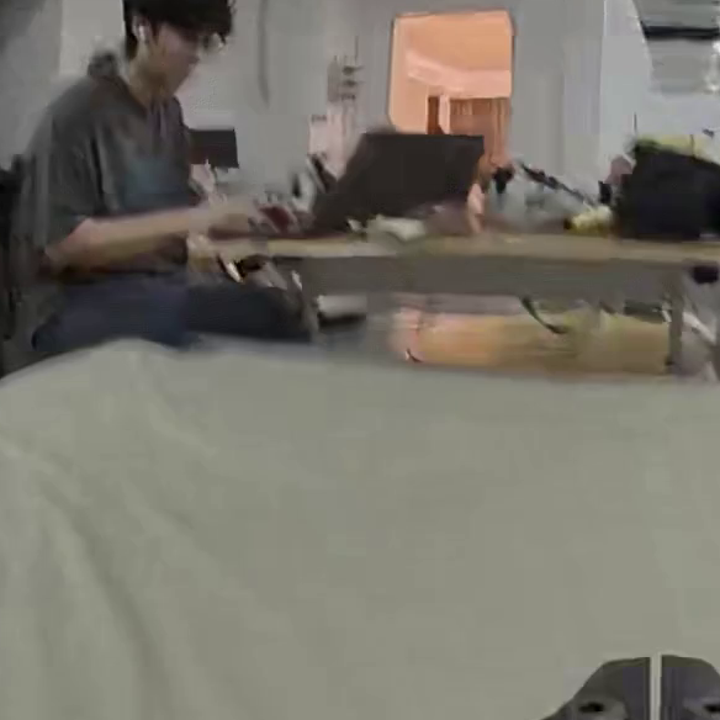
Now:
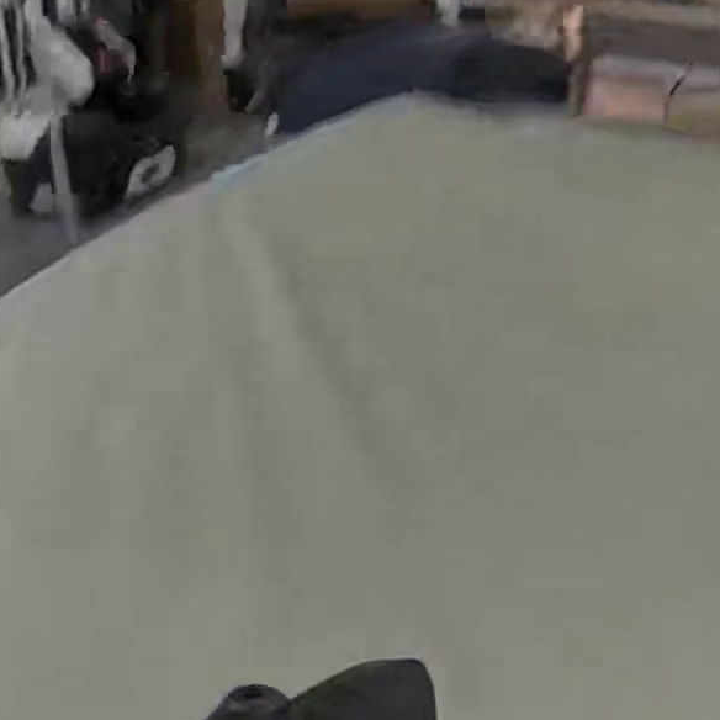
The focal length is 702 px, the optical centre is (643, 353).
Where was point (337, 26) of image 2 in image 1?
[91, 275]
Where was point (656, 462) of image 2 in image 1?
[110, 618]
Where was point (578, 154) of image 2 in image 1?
[237, 384]
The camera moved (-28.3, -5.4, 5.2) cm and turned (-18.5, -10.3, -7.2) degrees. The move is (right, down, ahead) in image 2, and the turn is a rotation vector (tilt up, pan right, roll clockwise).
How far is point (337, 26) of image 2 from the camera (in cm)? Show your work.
Same point in image 1: (91, 275)
Lens distortion: too large to triangulate
Depth by eye ≈ 108.5 cm
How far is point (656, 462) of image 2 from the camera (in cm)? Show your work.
Same point in image 1: (110, 618)
Lens distortion: too large to triangulate
Depth by eye ≈ 36.9 cm
